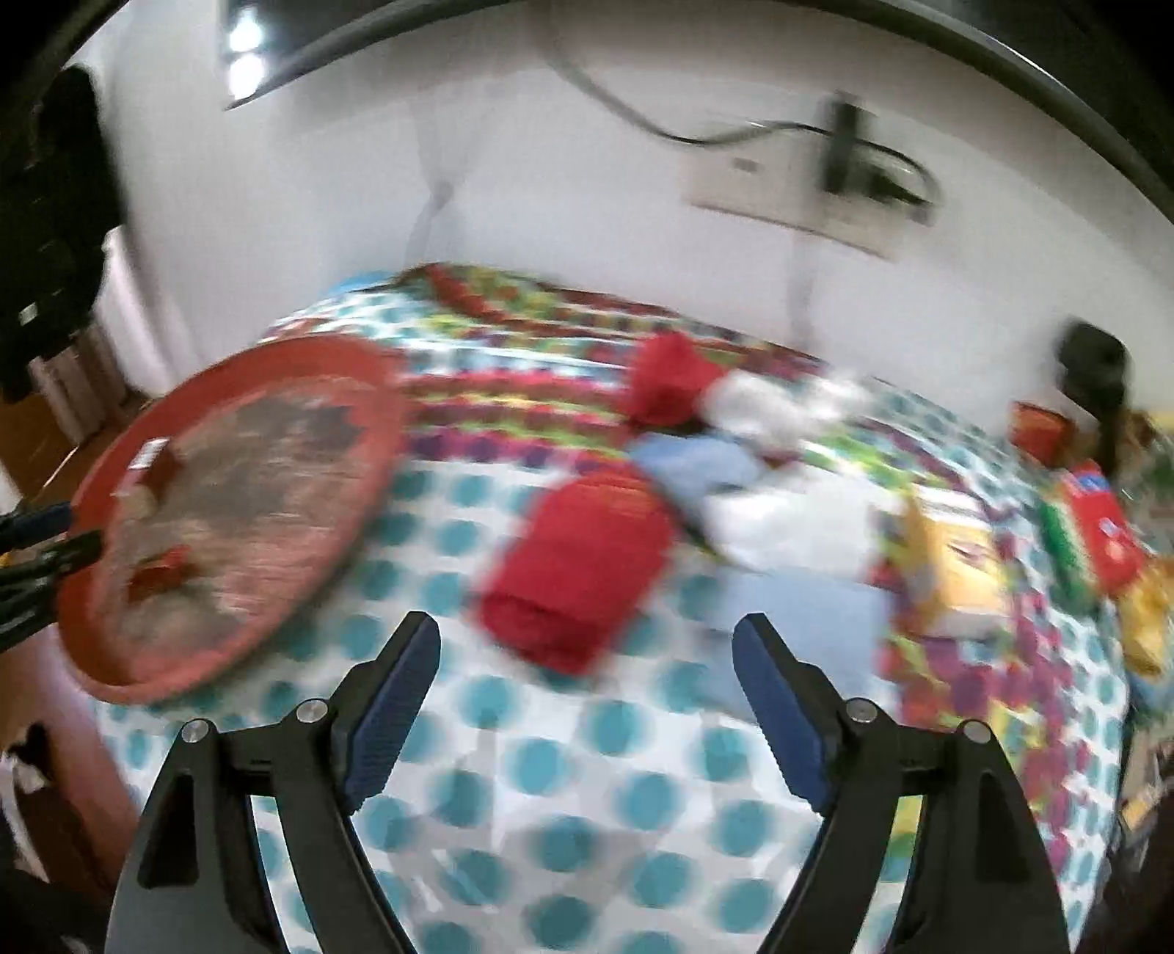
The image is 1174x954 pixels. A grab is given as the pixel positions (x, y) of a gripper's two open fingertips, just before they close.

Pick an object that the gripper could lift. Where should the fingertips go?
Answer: [[504, 543], [678, 606]]

